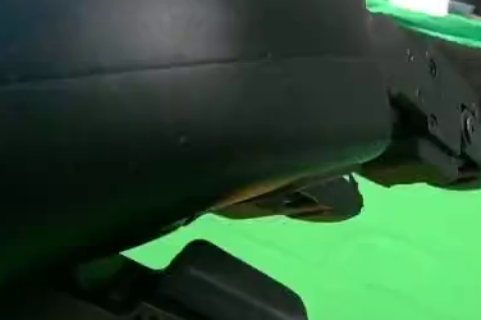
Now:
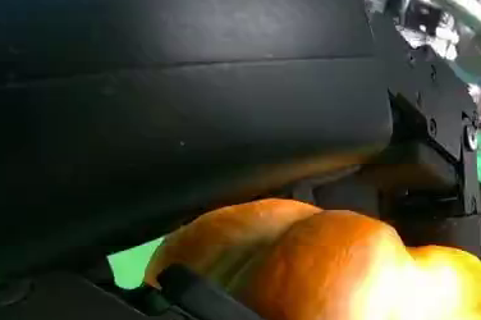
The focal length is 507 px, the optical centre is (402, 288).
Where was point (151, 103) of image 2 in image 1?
on the gripper
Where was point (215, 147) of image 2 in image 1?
on the gripper
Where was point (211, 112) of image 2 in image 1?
on the gripper
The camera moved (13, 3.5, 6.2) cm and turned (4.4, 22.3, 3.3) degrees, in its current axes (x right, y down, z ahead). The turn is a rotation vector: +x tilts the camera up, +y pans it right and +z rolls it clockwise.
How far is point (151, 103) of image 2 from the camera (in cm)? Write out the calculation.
In image 1: it moves with the camera, so can't triangulate
Estimated depth ≈ 5.9 cm
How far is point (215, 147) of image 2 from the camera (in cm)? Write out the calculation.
In image 1: it moves with the camera, so can't triangulate
Estimated depth ≈ 6.5 cm
